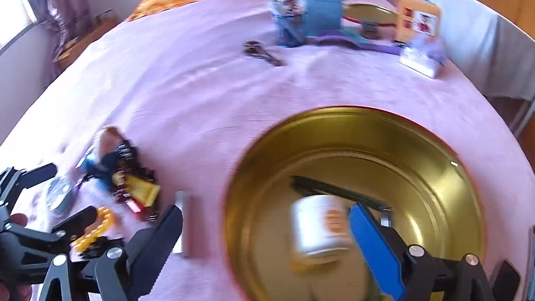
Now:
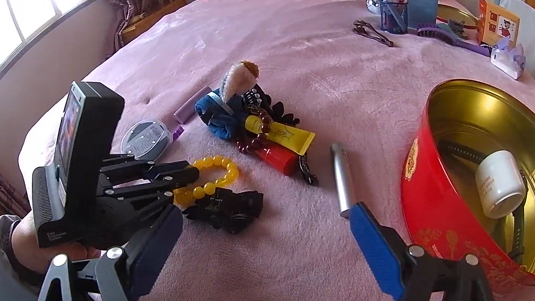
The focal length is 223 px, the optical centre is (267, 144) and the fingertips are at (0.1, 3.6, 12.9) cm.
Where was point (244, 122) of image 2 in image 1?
[112, 178]
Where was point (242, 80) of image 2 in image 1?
[108, 142]
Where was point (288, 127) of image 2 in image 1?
[140, 181]
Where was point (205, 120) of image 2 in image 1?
[90, 176]
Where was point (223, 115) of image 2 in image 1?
[99, 173]
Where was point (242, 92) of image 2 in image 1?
[111, 150]
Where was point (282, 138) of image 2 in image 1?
[135, 192]
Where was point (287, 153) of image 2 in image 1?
[139, 204]
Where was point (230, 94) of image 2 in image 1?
[101, 155]
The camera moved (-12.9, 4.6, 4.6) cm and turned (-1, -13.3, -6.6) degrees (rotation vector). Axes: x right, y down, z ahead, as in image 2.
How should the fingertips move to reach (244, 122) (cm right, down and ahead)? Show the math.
In image 1: (112, 178)
Lens distortion: too large to triangulate
Depth by eye ≈ 25.3 cm
Right of the camera = (x - centre x) · depth / focal length = (244 - 267) · 25.3 / 223 = -2.6 cm
Down from the camera = (y - centre y) · depth / focal length = (122 - 144) · 25.3 / 223 = -2.5 cm
From the fingertips = (right, down, depth) - fingertips = (-2.6, -2.5, 25.3) - (0.1, 3.6, 12.9) = (-2.7, -6.1, 12.4) cm
Between the fingers? no
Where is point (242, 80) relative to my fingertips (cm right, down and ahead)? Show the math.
In image 1: (108, 142)
Lens distortion: too large to triangulate
Depth by eye ≈ 25.0 cm
Right of the camera ≈ -2.9 cm
Down from the camera ≈ -7.5 cm
From the fingertips = (right, down, depth) - fingertips = (-2.9, -7.5, 25.0) - (0.1, 3.6, 12.9) = (-3.0, -11.1, 12.1) cm
Between the fingers? no
